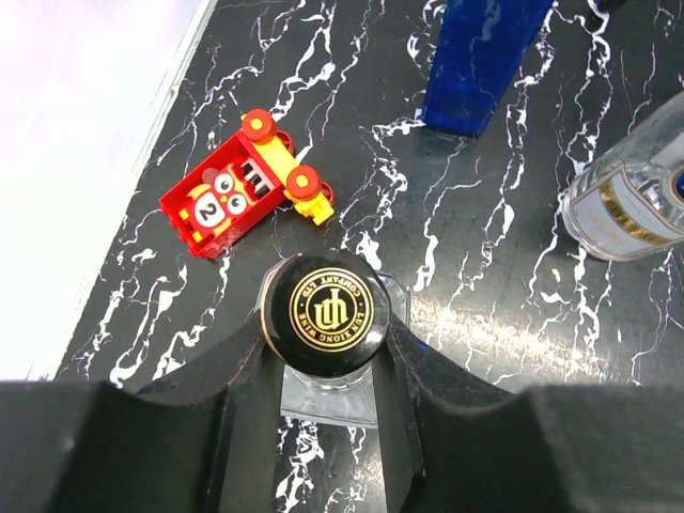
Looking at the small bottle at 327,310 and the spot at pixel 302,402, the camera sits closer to the small bottle at 327,310.
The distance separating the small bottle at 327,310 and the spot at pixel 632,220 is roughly 0.269 m.
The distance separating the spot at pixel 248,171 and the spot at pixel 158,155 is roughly 0.112 m.
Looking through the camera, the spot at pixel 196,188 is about 0.372 m away.
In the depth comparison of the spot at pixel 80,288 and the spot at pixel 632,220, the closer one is the spot at pixel 632,220.
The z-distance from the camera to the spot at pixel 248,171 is 0.366 m.
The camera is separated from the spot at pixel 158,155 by 0.412 m.
